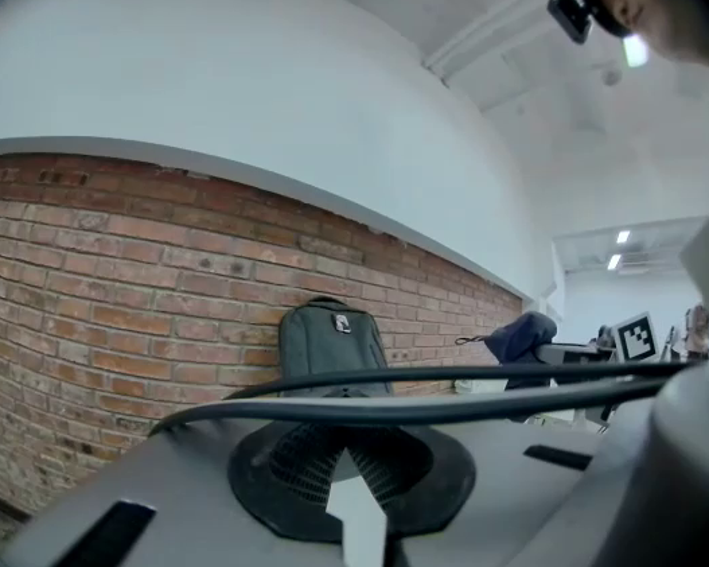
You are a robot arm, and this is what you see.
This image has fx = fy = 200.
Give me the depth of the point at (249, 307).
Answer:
~507 mm
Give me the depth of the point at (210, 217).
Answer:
~462 mm
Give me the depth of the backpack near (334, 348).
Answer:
~457 mm
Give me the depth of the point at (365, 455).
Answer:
~81 mm
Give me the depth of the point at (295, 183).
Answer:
~479 mm
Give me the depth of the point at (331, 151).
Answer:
~501 mm
